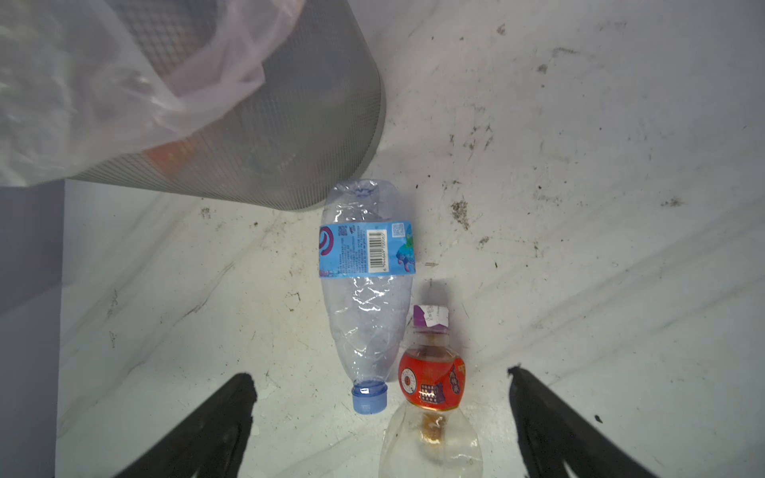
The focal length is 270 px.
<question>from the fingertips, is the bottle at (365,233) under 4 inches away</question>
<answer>no</answer>
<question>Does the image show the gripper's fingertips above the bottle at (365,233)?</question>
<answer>no</answer>
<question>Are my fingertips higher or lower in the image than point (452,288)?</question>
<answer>lower</answer>
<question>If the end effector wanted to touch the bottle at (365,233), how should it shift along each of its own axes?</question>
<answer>0.4 inches left, then 1.0 inches down, then 6.2 inches forward</answer>
